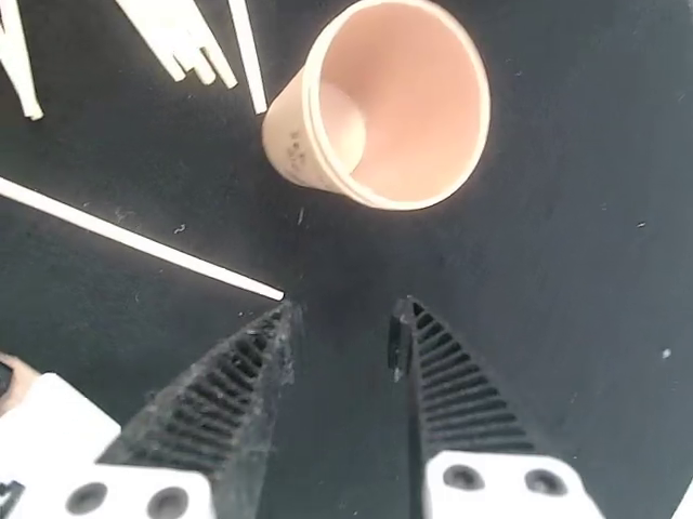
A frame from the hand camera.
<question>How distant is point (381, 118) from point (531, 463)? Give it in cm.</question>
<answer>20.3 centimeters</answer>
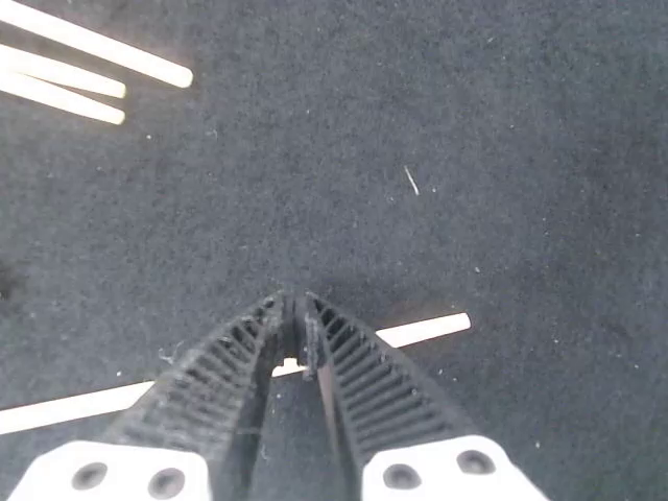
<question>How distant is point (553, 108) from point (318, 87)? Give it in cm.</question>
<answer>7.7 centimeters</answer>
